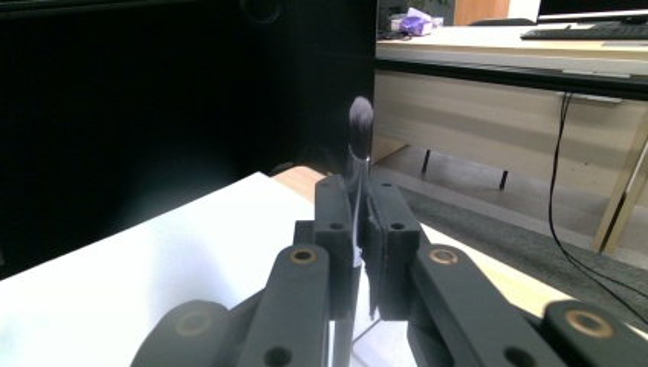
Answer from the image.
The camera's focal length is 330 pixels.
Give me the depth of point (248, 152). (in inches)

It's roughly 55.4 inches from the lens.

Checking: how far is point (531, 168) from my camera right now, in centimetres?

That's 131.8 centimetres.

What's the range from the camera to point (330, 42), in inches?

Point (330, 42) sits about 52.7 inches away.

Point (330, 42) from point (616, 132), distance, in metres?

It comes to 1.048 metres.

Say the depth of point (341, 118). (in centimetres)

144.9 centimetres, roughly.

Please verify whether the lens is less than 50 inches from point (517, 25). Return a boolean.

false

